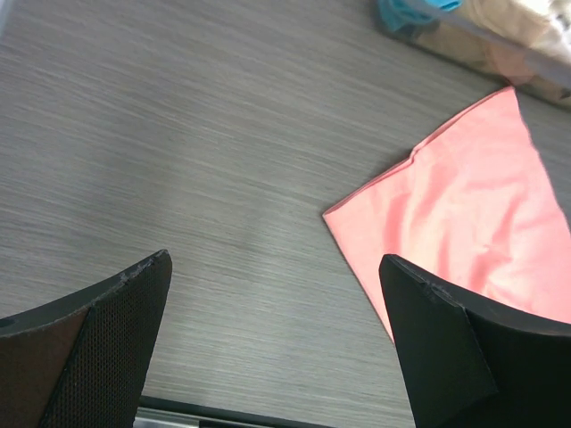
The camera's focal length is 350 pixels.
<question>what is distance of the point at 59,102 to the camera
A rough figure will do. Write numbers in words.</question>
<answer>Thirty-three centimetres</answer>
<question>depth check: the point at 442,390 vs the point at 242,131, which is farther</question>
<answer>The point at 242,131</answer>
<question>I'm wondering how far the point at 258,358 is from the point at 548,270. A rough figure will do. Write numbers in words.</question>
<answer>Thirty-eight centimetres</answer>
